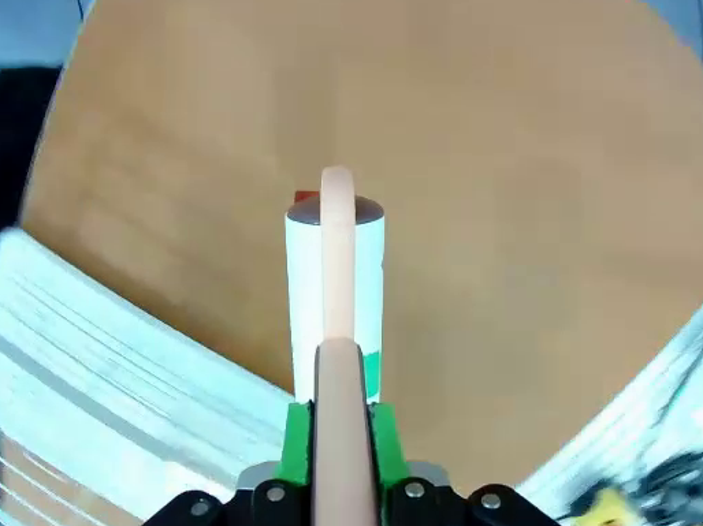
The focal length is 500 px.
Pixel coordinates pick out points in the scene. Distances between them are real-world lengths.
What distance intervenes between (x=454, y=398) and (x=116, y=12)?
0.47m

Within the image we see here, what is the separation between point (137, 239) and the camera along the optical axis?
43.3cm

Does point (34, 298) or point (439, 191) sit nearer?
point (439, 191)

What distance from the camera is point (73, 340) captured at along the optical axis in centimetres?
48.3

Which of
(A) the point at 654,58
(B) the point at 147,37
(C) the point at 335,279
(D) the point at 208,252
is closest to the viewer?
(C) the point at 335,279

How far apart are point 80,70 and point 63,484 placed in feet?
2.03

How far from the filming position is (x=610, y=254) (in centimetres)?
37.9

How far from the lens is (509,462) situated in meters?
0.49

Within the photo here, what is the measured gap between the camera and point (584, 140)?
13.65 inches

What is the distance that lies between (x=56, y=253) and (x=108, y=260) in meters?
0.07

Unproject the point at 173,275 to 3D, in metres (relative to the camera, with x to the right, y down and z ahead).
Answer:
(-0.167, 0.010, 0.443)

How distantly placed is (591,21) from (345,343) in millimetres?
306

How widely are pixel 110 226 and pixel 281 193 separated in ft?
0.57

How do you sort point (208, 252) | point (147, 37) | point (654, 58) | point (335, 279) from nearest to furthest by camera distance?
point (335, 279)
point (654, 58)
point (147, 37)
point (208, 252)

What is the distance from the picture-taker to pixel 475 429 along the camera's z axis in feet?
1.55

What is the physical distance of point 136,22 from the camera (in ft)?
1.15

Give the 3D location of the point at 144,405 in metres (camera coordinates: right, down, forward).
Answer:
(-0.232, 0.155, 0.503)

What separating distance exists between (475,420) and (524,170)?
252mm

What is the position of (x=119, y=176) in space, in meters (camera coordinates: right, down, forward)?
(-0.208, -0.080, 0.410)

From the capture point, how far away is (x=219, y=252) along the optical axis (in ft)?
1.40

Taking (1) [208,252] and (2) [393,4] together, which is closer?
(2) [393,4]

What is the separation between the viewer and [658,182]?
34.8 centimetres

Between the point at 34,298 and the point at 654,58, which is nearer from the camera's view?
the point at 654,58
